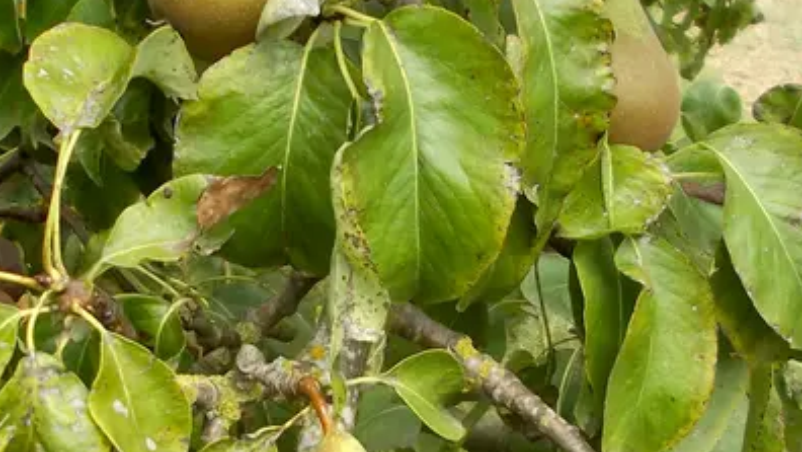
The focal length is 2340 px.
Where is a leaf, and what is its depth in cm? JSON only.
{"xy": [434, 155], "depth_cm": 78.6}
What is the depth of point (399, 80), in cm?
78.9
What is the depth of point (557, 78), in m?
0.81
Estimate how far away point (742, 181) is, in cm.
87.9
